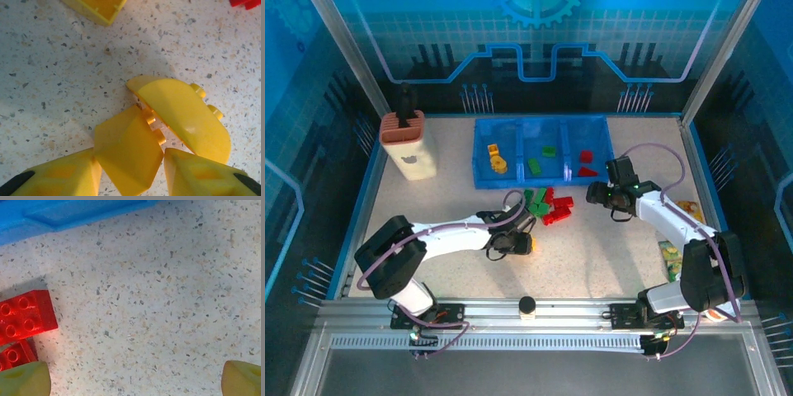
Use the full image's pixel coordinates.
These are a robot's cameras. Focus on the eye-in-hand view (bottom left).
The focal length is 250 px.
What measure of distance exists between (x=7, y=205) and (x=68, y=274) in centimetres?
6.7

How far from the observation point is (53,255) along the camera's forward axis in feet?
0.646

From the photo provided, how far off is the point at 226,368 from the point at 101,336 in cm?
11.2

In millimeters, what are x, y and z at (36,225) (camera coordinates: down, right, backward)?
(-45, -59, -153)

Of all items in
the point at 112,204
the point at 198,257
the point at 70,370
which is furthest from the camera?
the point at 70,370

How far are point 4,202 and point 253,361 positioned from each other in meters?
0.183

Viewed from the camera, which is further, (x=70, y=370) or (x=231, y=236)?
(x=70, y=370)

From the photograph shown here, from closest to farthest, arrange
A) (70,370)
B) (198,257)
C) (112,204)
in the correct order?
(112,204)
(198,257)
(70,370)

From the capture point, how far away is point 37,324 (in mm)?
179

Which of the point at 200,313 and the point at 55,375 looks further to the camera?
the point at 55,375

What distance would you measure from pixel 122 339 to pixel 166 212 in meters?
0.097

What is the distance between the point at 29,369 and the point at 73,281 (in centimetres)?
11.6

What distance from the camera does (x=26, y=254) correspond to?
20.3 cm

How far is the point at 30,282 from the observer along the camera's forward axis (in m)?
0.203

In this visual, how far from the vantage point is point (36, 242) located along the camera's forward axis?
0.200m

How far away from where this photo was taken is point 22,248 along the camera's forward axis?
8.02 inches

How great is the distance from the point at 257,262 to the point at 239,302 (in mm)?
29

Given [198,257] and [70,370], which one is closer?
[198,257]

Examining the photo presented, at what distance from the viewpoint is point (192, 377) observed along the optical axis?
6.83 inches

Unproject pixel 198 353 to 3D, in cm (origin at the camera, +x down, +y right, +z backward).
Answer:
(3.7, 4.6, -17.2)

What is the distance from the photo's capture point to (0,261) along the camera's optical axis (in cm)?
20.9

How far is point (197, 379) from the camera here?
173 mm

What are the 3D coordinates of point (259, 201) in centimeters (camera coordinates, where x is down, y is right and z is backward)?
(-6.4, 8.5, -15.9)
